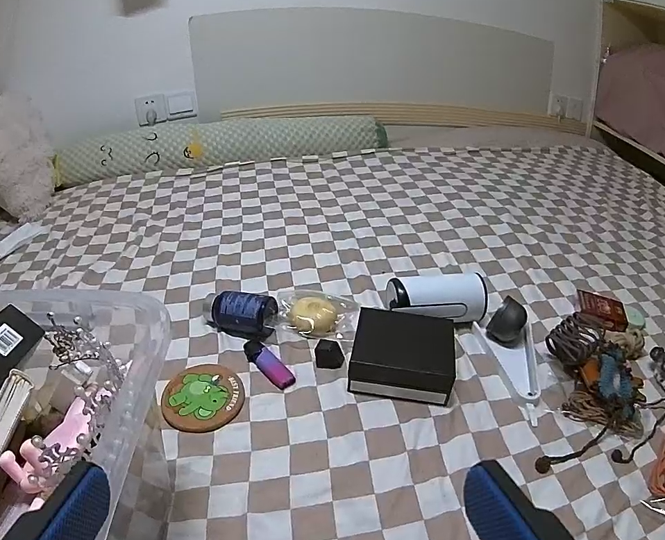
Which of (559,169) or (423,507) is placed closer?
(423,507)

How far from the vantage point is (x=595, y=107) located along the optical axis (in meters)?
1.35

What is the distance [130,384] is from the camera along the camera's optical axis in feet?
0.74

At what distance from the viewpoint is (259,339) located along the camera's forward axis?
1.759 ft

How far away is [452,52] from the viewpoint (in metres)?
1.19

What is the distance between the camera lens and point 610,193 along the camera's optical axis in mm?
999

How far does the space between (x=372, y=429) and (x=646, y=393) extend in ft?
1.30

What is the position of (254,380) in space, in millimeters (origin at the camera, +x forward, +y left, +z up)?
(484, 91, -129)

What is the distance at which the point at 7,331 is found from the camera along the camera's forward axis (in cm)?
26.4

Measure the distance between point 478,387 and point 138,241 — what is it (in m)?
0.64

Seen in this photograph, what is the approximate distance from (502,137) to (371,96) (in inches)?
17.08

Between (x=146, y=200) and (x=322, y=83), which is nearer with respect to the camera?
(x=146, y=200)

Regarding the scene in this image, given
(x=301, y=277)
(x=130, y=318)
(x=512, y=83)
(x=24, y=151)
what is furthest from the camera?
(x=512, y=83)

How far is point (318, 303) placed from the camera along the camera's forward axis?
0.56 meters

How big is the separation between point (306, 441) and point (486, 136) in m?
1.17

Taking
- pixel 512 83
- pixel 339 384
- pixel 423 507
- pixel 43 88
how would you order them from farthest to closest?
pixel 512 83 > pixel 43 88 > pixel 339 384 > pixel 423 507

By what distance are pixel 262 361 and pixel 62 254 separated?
20.01 inches

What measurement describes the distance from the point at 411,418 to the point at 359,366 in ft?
0.26

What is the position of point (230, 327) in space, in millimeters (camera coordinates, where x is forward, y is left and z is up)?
(539, 132, -73)

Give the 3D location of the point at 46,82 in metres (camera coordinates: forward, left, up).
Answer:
(0.945, 0.783, 0.588)

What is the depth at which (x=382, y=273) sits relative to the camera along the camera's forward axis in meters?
0.66

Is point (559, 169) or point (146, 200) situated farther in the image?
point (559, 169)

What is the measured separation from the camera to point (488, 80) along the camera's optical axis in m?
1.26
